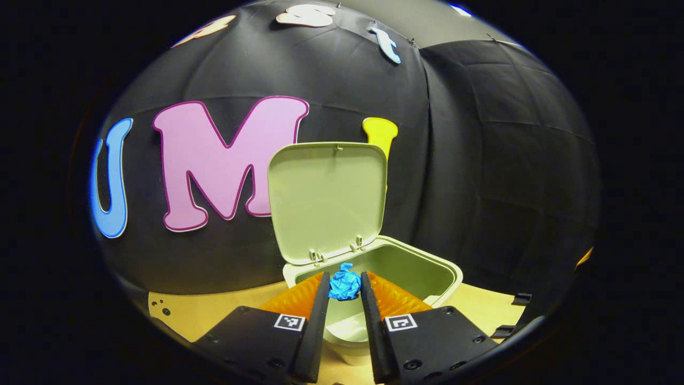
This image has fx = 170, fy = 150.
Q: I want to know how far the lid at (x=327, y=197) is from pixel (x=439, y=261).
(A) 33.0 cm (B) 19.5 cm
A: (B)
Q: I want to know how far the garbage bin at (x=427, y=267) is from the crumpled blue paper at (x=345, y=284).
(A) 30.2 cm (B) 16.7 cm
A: (B)
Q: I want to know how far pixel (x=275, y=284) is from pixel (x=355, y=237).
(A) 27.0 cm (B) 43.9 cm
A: (B)
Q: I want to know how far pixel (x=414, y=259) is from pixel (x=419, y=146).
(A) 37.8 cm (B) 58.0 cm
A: (B)
